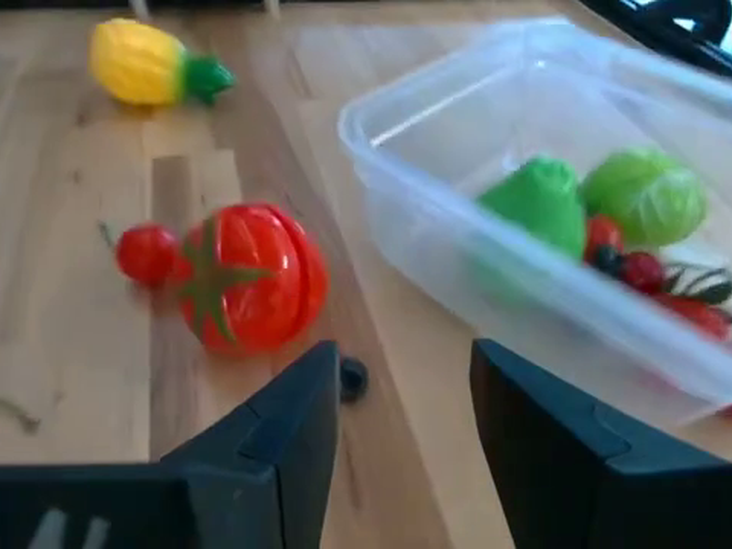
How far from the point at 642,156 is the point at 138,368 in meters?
0.235

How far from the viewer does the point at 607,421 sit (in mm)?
68

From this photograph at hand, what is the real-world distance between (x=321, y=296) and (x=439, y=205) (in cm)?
5.4

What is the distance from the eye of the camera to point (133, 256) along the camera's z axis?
0.197 metres

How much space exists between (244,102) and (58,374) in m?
0.205

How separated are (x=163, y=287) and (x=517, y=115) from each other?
228mm

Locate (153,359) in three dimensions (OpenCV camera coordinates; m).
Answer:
(-0.080, 0.032, 0.185)

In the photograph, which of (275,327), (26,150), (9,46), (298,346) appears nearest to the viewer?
(275,327)

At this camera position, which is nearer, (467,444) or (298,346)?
(467,444)

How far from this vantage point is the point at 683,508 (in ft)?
0.148

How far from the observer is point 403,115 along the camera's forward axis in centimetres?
20.9

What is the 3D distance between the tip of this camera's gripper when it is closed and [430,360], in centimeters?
8.8

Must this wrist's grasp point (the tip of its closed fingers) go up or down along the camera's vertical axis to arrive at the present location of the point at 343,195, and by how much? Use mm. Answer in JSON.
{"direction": "up", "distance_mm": 60}

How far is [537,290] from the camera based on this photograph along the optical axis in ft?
0.489

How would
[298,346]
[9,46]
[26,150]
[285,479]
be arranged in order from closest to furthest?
[285,479]
[298,346]
[26,150]
[9,46]

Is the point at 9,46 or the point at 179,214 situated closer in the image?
the point at 179,214

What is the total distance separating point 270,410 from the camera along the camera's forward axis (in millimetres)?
72

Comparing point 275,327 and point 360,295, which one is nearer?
point 275,327

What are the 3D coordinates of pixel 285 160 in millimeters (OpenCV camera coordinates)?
(-45, -64, 278)

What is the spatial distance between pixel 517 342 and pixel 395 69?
9.64 inches

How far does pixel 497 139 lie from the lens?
0.971 feet

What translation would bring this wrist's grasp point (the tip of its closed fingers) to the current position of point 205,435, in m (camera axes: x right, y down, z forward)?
(-0.031, 0.002, -0.044)

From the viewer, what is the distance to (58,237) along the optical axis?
225 millimetres

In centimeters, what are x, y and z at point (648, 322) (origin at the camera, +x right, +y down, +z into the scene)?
(7.4, 1.3, 12.9)

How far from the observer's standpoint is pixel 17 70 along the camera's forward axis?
323 mm

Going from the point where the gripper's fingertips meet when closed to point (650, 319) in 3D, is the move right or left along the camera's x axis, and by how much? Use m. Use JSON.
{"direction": "right", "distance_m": 0.065}

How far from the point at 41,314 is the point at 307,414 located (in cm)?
17.3
